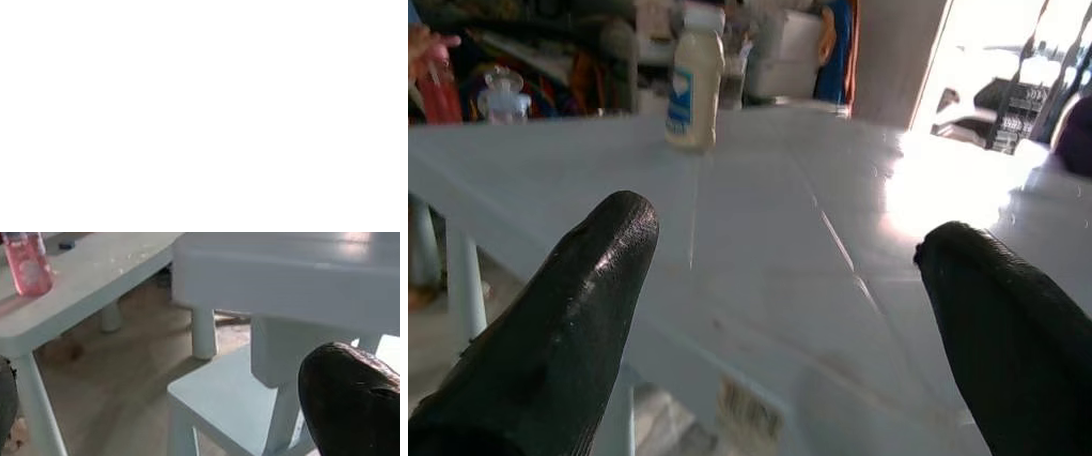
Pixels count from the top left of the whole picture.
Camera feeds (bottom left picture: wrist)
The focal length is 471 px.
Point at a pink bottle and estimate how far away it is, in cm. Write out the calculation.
Location: (24, 248)
Edge pixels: (5, 244), (40, 232)
Size in pixels = √((40 - 5)² + (244 - 232)²) = 37 px
True size ≈ 7.6 cm
Distance = focal length · true size / size in pixels = 471 · 7.6 / 37 = 96.7 cm
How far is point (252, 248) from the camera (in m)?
0.31
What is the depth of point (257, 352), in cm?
59.3
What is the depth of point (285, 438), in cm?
74.4
